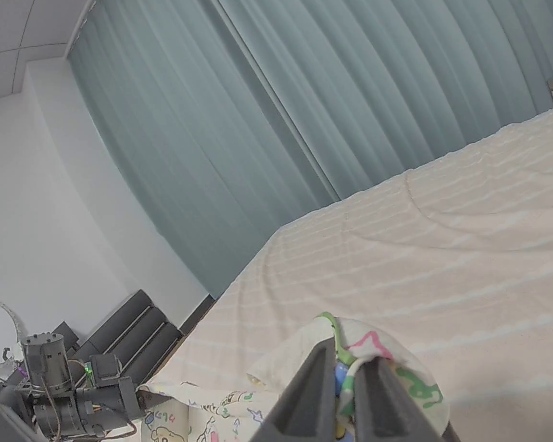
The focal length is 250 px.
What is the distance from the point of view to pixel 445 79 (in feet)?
2.888

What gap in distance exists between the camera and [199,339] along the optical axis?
77.7 centimetres

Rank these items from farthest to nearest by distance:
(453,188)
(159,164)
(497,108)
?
(159,164), (497,108), (453,188)

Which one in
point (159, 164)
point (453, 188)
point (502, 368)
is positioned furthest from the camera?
point (159, 164)

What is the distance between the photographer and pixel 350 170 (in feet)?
4.248

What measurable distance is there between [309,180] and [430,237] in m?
1.012

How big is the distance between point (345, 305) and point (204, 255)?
6.134 ft

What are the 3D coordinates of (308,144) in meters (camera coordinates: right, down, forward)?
(0.166, -0.418, 1.326)

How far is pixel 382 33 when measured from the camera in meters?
0.916

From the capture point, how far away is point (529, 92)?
70.9cm

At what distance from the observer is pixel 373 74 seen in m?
1.023

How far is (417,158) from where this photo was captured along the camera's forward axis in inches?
43.60

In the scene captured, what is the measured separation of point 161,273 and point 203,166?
1083 millimetres

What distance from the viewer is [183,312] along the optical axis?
2.196 metres

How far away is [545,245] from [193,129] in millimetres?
1815

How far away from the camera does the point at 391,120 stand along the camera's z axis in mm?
1087

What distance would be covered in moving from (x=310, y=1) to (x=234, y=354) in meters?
1.485

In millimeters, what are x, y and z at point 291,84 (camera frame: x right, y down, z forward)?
(53, -723, 1222)

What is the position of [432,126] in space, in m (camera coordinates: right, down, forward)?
(0.746, -0.470, 1.006)

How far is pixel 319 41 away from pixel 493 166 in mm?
1016

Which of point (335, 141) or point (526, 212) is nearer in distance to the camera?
point (526, 212)

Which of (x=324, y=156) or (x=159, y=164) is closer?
(x=324, y=156)
